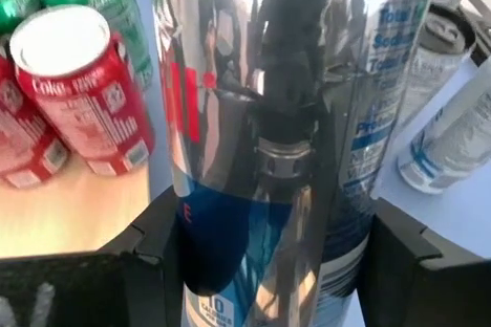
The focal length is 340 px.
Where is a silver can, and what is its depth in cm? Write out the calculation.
Location: (446, 42)
Edge pixels: (422, 107), (456, 11)
Span in the image = √((456 − 422)² + (107 − 11)²) = 102 px
Actual span ≈ 7.2 cm
Distance = focal length × actual span / span in the image = 340 × 7.2 / 102 = 24.0 cm
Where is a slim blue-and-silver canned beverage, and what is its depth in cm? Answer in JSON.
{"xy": [287, 28], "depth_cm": 5.4}
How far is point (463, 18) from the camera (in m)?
0.242
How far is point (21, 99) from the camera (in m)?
0.209
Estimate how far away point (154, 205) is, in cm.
8.8
